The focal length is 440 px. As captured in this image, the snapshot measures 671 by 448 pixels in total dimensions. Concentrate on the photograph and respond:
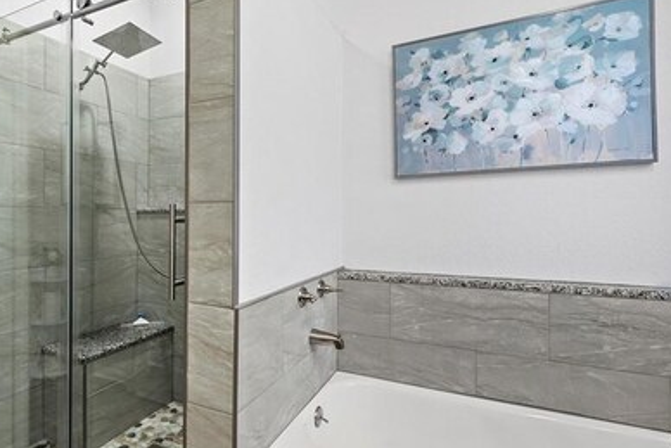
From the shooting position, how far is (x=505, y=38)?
1920mm

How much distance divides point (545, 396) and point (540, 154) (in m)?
0.96

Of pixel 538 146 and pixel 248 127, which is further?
pixel 538 146

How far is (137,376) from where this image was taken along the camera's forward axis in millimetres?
2065

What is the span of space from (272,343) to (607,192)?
4.59ft

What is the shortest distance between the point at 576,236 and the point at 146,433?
6.97 ft

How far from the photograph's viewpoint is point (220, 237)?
129 centimetres

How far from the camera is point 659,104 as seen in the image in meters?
1.77

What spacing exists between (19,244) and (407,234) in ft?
5.91

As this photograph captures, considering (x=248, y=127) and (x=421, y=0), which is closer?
(x=248, y=127)

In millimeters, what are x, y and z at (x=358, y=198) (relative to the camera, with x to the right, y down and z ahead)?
(97, -133, 2195)

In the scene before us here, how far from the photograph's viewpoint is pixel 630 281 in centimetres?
183

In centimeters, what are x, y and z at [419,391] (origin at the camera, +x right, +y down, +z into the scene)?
(34, 72, 198)

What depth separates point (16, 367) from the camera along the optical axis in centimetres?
185

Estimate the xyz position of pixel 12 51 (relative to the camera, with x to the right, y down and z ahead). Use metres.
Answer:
(-1.48, -0.79, 1.79)

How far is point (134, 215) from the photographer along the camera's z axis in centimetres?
198

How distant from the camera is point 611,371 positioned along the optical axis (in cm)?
181

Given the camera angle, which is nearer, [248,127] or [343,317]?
[248,127]

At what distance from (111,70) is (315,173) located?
106cm

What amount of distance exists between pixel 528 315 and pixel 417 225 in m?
0.57

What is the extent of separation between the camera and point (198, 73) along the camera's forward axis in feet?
4.30
